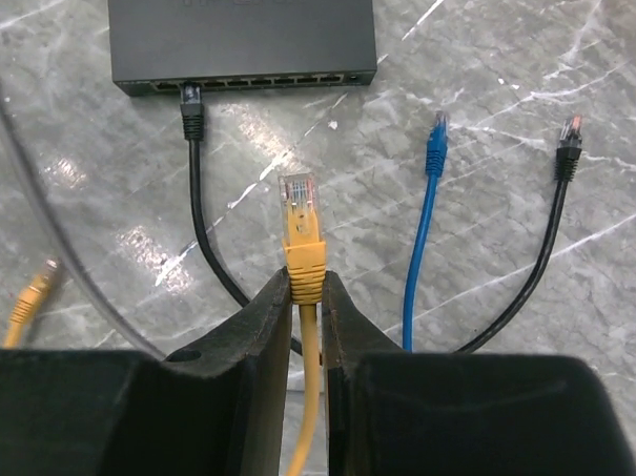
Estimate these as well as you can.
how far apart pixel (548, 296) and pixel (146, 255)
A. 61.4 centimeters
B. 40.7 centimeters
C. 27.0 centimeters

C.

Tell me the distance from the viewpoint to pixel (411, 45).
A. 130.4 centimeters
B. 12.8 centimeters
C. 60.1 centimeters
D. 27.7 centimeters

D.

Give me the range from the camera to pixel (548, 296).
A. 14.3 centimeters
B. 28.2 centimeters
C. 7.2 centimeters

B.

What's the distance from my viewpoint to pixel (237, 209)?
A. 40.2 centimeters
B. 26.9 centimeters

B.

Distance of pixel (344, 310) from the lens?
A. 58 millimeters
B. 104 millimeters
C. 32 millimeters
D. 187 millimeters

B.

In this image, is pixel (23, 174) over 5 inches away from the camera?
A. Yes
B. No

A.

